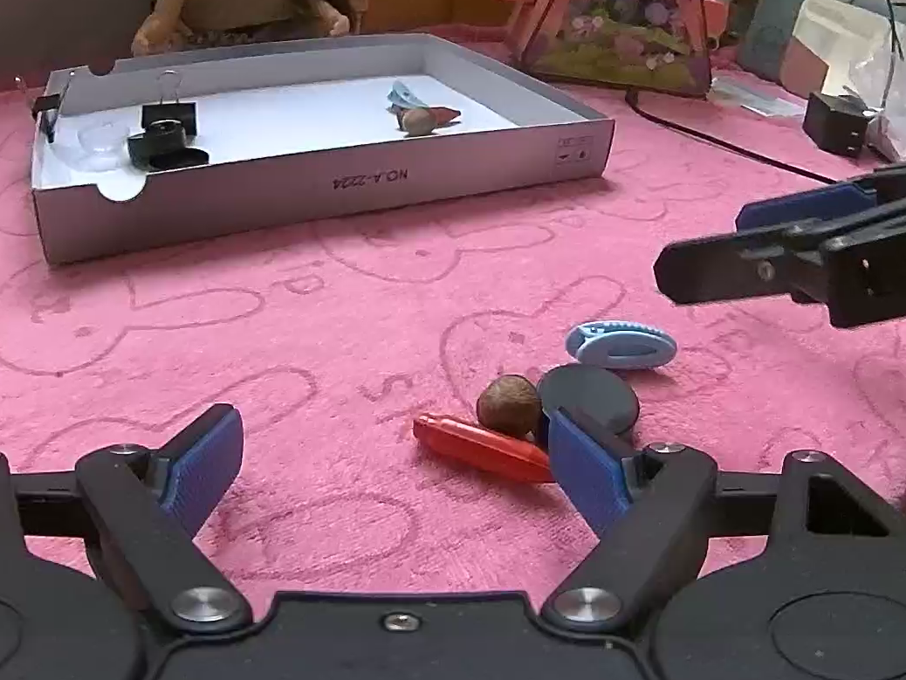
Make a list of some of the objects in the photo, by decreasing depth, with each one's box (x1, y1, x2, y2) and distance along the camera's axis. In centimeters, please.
black power adapter: [803, 92, 873, 158], 45.9 cm
brown nut: [401, 107, 437, 136], 40.0 cm
shallow cardboard box: [31, 35, 614, 264], 39.6 cm
black binder clip: [142, 69, 198, 138], 36.9 cm
black binder clip: [31, 93, 62, 144], 32.9 cm
light blue hair clip: [565, 320, 677, 370], 21.0 cm
black round disc: [538, 363, 640, 436], 19.3 cm
brown nut: [477, 374, 542, 439], 17.9 cm
red crayon: [413, 414, 553, 484], 17.0 cm

